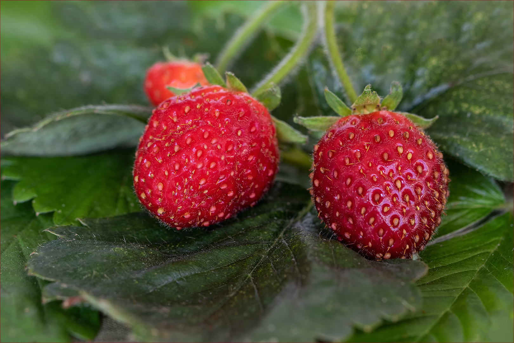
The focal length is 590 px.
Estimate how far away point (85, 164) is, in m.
0.133
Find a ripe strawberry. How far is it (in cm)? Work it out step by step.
Position in the image: (379, 184)
Opposite edges: (349, 116), (411, 256)
Size in pixels = √((411 - 349)² + (256 - 116)²) = 153 px
True size ≈ 2.5 cm
Depth = focal length · true size / size in pixels = 590 · 2.5 / 153 = 9.6 cm
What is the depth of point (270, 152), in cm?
10.6
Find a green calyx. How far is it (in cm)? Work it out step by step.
Position in the image: (361, 108)
Opposite edges: (294, 117), (438, 116)
Size in pixels = √((438 - 294)² + (117 - 116)²) = 144 px
True size ≈ 2.5 cm
Depth = focal length · true size / size in pixels = 590 · 2.5 / 144 = 10.2 cm
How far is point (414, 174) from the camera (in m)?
0.094
